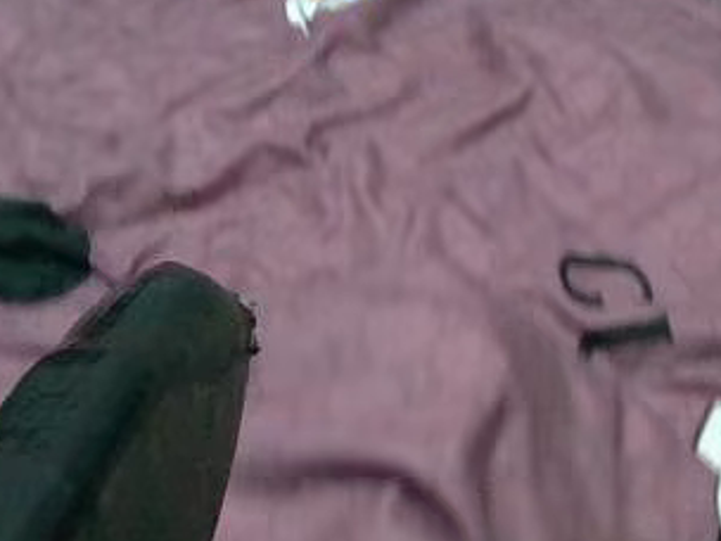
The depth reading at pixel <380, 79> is 541 millimeters.
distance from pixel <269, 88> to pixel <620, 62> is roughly 194 millimeters
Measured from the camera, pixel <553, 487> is 280 millimeters away.
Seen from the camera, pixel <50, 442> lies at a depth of 68 millimeters.
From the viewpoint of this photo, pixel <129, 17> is 617 millimeters away.
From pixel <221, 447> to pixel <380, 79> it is 463 millimeters.
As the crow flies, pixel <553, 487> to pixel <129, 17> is 447 millimeters.
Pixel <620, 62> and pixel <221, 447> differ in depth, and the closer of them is pixel <221, 447>.
